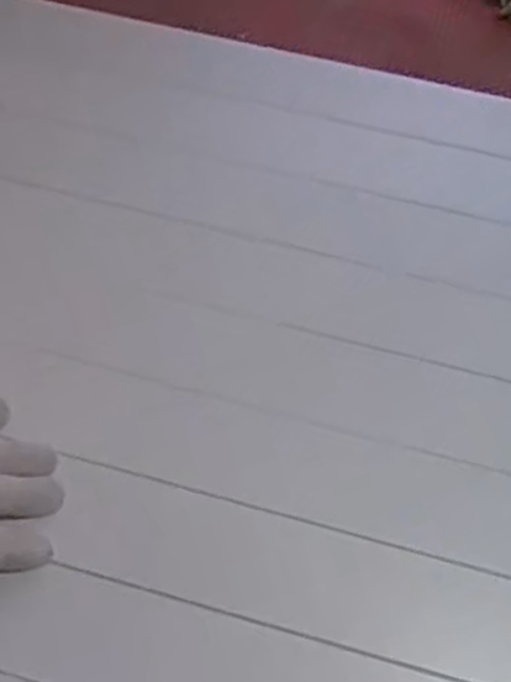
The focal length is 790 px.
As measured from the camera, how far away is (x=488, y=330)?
50.0 centimetres

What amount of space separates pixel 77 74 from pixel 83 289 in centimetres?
19.3

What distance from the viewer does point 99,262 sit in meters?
0.53

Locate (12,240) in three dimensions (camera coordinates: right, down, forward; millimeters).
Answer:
(-164, -69, 529)

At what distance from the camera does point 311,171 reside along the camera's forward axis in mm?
550

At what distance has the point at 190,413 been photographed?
486 millimetres

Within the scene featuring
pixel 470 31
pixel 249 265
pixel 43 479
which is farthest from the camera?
pixel 470 31

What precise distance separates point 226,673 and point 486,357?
239mm

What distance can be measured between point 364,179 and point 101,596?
31.9 cm

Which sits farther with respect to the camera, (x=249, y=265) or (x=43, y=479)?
(x=249, y=265)

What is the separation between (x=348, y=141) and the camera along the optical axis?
56.4 cm

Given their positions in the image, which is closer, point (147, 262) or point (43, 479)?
point (43, 479)

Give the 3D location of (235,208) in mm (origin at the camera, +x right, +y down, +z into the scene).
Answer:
(-14, -91, 535)

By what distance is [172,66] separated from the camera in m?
0.59

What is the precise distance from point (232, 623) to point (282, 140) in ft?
1.06

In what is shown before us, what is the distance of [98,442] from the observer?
474 millimetres

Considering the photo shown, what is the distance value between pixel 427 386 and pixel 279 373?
91 millimetres

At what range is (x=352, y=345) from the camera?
19.90 inches

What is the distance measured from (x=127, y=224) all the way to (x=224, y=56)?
162mm

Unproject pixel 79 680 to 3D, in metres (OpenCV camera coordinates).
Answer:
(-0.092, 0.175, 0.416)

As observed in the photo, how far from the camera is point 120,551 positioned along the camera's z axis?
0.44 metres

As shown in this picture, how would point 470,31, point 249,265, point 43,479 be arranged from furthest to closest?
point 470,31
point 249,265
point 43,479
